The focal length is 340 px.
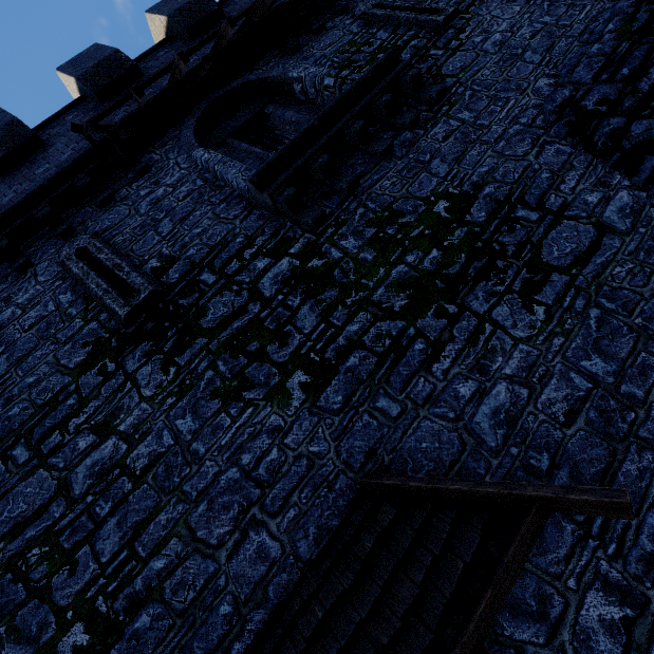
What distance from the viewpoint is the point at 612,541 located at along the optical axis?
3.09 meters

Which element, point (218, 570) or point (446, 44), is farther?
point (446, 44)

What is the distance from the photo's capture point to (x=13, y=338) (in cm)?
568

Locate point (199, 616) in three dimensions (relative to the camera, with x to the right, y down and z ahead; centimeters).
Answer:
(-129, 291, 338)

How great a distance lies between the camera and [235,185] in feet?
20.8

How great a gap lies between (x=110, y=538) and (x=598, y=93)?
9.47 meters

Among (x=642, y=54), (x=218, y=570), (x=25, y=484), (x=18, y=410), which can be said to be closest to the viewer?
(x=218, y=570)

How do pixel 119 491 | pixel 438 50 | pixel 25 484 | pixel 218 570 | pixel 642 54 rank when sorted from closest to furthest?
pixel 218 570 → pixel 119 491 → pixel 25 484 → pixel 642 54 → pixel 438 50

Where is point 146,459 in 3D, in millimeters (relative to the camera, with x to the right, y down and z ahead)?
(-2287, 1672, 4256)

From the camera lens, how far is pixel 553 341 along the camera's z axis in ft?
13.2

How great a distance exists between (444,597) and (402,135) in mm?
6754

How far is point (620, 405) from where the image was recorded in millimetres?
3590

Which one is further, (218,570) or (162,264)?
(162,264)

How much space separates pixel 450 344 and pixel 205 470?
132 inches

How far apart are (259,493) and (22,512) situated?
10.2ft

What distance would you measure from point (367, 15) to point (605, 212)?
7992 millimetres

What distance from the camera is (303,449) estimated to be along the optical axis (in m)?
3.96

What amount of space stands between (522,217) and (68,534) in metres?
7.25

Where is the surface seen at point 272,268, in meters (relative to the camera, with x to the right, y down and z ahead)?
(-0.87, -0.92, 5.35)

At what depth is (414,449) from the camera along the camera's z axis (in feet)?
12.3

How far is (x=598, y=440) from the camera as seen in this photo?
348 centimetres

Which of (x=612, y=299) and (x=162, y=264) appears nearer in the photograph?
(x=612, y=299)

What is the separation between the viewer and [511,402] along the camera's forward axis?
12.5 ft
